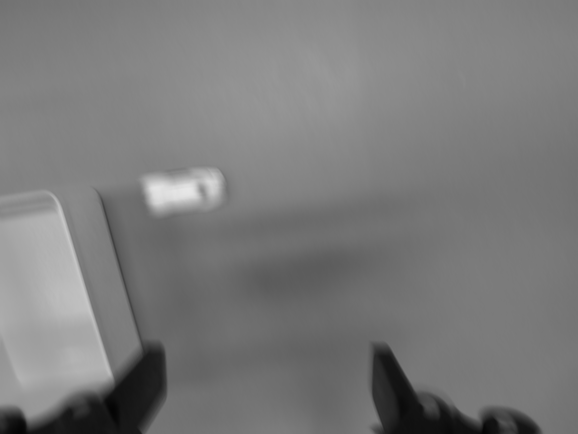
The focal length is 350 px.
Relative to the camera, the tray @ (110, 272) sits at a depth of 50.4 cm.
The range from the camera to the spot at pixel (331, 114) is 48.3 cm.
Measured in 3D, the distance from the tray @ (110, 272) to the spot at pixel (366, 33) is 48.8 cm.
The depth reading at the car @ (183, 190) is 48.8 cm.
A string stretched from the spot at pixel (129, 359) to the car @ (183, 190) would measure 26.6 cm.
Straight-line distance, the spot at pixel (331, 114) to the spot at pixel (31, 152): 43.4 cm.
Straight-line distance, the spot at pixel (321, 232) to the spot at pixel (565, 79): 38.9 cm.
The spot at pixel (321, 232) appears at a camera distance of 52.0 cm.
